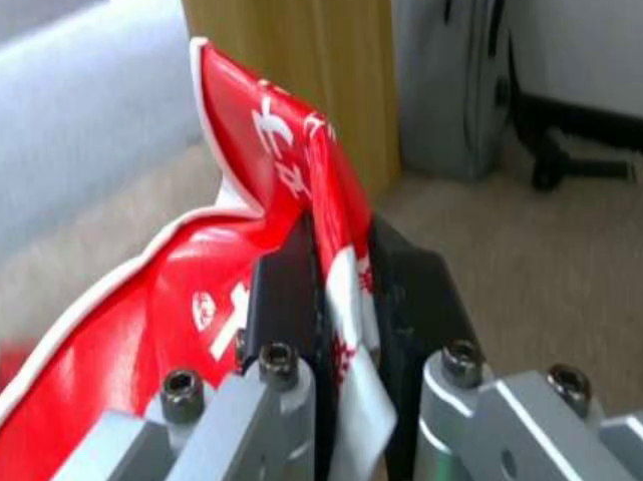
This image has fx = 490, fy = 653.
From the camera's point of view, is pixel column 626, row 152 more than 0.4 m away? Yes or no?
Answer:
Yes
